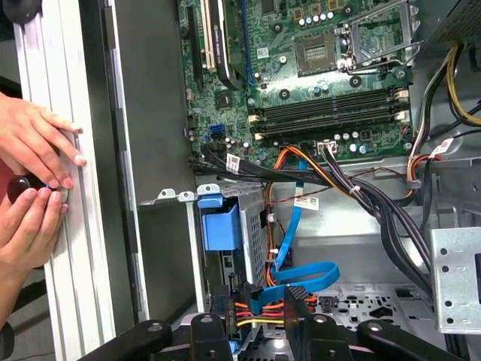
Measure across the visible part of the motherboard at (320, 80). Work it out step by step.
Physical span ~ 25.1 cm
Endpoints: (185, 84), (409, 78)
Apparent span = sqrt((409 - 185)**2 + (84 - 78)**2) = 224 px
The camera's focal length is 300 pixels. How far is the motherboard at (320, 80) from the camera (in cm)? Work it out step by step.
Distance from the camera = focal length * physical span / apparent span = 300 * 25.1 / 224 = 33.6 cm
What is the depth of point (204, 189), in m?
0.214
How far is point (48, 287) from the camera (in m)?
0.476
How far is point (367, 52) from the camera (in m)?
0.308
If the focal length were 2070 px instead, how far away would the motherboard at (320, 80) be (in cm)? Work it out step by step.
Distance from the camera = focal length * physical span / apparent span = 2070 * 25.1 / 224 = 232.0 cm
